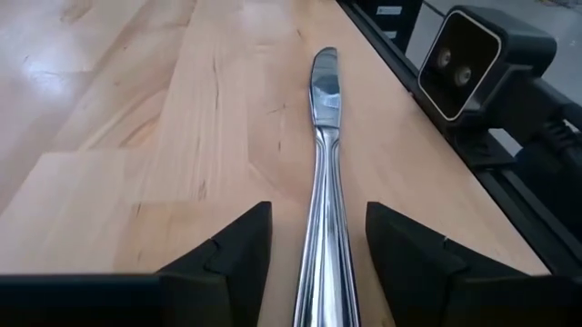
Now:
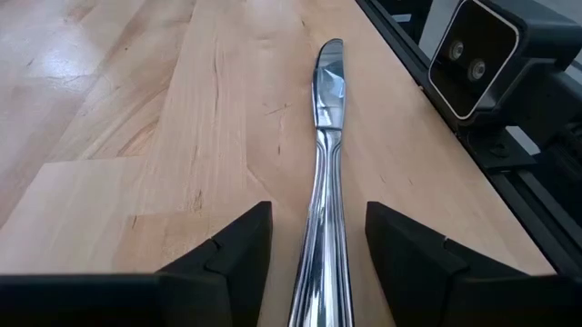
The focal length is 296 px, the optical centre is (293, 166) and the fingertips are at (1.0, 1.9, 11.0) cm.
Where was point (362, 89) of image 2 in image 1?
[356, 93]
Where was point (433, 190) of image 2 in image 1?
[425, 188]
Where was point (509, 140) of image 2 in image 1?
[492, 141]
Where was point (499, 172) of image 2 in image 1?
[485, 169]
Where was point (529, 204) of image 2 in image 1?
[513, 200]
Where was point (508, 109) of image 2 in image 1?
[492, 111]
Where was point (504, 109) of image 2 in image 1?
[488, 111]
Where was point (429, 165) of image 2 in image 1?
[422, 165]
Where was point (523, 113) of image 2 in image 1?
[505, 115]
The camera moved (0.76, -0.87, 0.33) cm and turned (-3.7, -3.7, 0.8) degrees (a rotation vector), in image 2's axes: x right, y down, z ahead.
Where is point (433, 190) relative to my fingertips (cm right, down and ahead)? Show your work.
In image 1: (425, 188)
Lens distortion: small
Without the rotation = (425, 188) rotated by (3.7, 3.7, -0.8) degrees = (448, 167)
Shift in y = 167 - 190 = -23 px
Pixels from centre = 167 - 166 = 1 px
Depth = (focal length * move down - pixels from centre * move ahead) / shift = (296 * (-0.87) - 1 * 0.33) / (-23) = (-257.52 - 0.33) / (-23) = -257.85 / (-23) = 11.2 cm
Right of the camera = (x - centre x) * depth / focal length = (433 - 293) * 11.2 / 296 = 5.3 cm
Down from the camera = (y - centre y) * depth / focal length = (190 - 166) * 11.2 / 296 = 0.9 cm
From the fingertips = (right, down, depth) - fingertips = (5.3, 0.9, 11.2) - (1.0, 1.9, 11.0) = (4.3, -1.0, 0.2) cm
Is that point where the fingertips would close? maybe
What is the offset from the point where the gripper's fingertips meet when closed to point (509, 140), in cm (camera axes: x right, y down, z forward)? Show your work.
In image 1: (492, 141)
Lens distortion: small
Without the rotation = (492, 141) rotated by (3.7, 3.7, -0.8) degrees = (522, 117)
Shift in y = 117 - 140 = -23 px
Pixels from centre = 117 - 166 = -49 px
Depth = (focal length * move down - pixels from centre * move ahead) / shift = (296 * (-0.87) - (-49) * 0.33) / (-23) = (-257.52 - (-16.17)) / (-23) = -241.35 / (-23) = 10.5 cm
Right of the camera = (x - centre x) * depth / focal length = (509 - 293) * 10.5 / 296 = 7.7 cm
Down from the camera = (y - centre y) * depth / focal length = (140 - 166) * 10.5 / 296 = -0.9 cm
From the fingertips = (right, down, depth) - fingertips = (7.7, -0.9, 10.5) - (1.0, 1.9, 11.0) = (6.7, -2.8, -0.5) cm
Is that point where the fingertips would close? no
